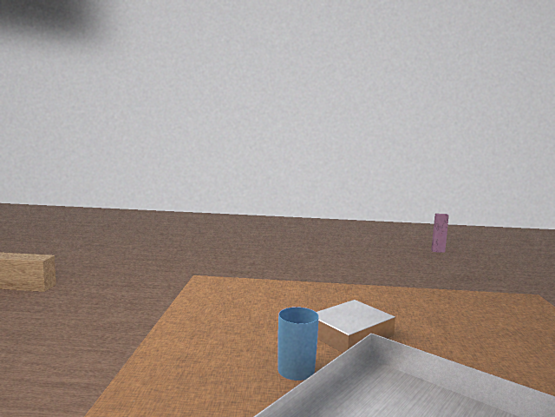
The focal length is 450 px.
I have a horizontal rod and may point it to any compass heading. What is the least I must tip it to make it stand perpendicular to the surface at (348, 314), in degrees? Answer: 90
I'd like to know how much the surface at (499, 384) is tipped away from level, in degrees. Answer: 90
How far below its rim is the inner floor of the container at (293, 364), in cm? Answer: 9.8
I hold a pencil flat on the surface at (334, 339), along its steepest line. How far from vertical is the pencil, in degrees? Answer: 0
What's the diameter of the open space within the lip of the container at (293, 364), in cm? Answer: 6.7
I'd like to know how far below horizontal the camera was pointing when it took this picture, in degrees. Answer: 11
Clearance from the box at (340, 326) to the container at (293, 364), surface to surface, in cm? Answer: 7.8
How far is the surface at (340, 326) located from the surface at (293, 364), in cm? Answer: 15.7
